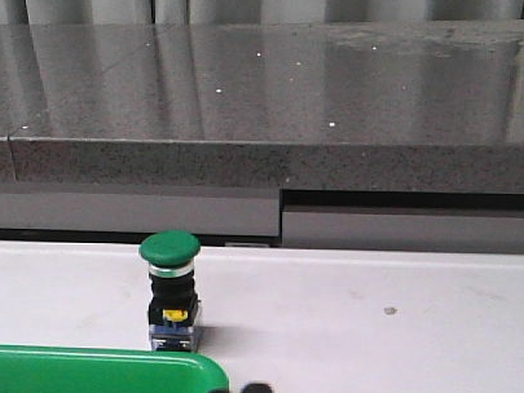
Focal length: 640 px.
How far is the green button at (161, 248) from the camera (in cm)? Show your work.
Physical size ≈ 3.7 cm
Edges: (140, 248), (199, 248)
Size in the image = 199 - 140 = 59 px
Depth = focal length · physical size / size in the image = 640 · 3.7 / 59 = 40.1 cm
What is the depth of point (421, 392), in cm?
38.4
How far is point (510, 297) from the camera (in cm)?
47.3
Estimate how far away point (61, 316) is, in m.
0.469
